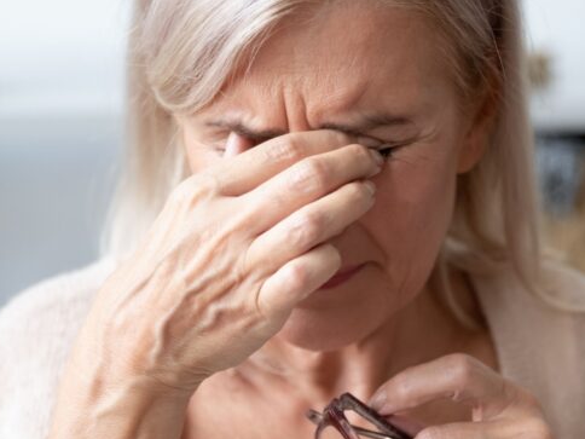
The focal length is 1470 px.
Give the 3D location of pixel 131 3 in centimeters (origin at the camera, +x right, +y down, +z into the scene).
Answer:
(-14, -18, 126)

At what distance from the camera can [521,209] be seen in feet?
4.53

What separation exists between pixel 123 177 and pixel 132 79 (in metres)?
0.12

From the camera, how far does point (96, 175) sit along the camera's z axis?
2586 mm

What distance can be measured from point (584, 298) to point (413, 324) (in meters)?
0.18

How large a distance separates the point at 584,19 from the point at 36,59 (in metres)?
0.98

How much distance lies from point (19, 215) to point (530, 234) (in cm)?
147

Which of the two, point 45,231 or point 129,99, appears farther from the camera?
point 45,231

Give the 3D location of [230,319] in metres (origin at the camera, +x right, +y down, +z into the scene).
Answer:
(-0.04, 0.07, 1.04)

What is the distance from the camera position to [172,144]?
1.32 m

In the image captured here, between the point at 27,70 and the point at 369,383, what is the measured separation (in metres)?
1.46

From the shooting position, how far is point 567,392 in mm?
1370

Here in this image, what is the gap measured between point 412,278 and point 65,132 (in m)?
1.20

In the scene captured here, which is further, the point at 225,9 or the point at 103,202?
the point at 103,202

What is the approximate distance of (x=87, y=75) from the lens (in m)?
2.63

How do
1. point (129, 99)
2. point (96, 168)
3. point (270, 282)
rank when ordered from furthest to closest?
point (96, 168) > point (129, 99) > point (270, 282)

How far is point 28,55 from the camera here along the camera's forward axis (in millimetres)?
2622

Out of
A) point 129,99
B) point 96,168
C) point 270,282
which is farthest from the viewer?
point 96,168

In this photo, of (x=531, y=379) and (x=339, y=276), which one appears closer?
(x=339, y=276)

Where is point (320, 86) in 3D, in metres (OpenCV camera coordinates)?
(0.02, -0.10, 1.07)

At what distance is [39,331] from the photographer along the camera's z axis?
1.34 metres

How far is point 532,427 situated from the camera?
113cm

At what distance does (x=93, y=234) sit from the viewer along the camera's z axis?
269 cm
